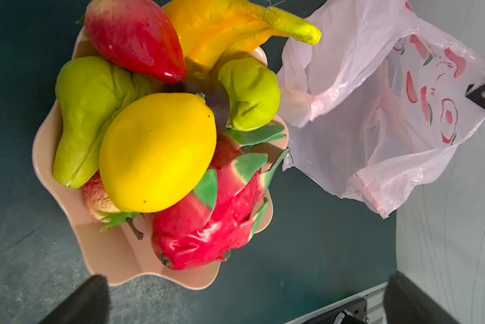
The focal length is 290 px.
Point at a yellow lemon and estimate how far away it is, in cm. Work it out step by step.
Position in the image: (159, 143)
Edges: (100, 152), (213, 152)
Apparent size = 213 - 100 = 113 px
Actual size: about 7.1 cm
Distance from the camera = focal length * actual size / apparent size = 290 * 7.1 / 113 = 18.2 cm
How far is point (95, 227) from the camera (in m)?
0.228
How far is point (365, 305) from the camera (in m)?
0.586
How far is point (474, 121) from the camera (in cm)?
34.0
